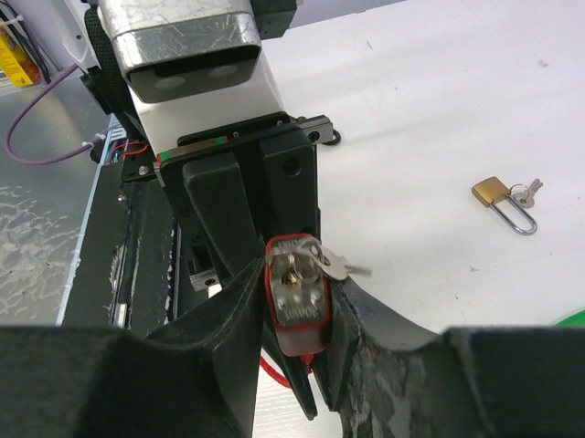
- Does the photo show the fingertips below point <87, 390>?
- No.
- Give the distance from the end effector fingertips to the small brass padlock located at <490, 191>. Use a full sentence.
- The straight-line distance between the gripper tips and the small brass padlock located at <490, 191> is 31.3 cm.
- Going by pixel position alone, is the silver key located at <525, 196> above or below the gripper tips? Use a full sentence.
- In the picture, the silver key located at <525, 196> is above the gripper tips.
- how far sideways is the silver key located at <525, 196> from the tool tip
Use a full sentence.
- For the fingers to line up with the silver key located at <525, 196>, the hand should shift 24.2 cm to the right.
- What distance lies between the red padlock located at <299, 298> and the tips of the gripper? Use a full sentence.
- From the end effector fingertips to the red padlock located at <299, 298> it is 3.5 cm.
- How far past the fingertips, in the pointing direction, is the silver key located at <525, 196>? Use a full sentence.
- In the pointing direction, the distance still to close between the jaws and the silver key located at <525, 196> is 18.1 cm.
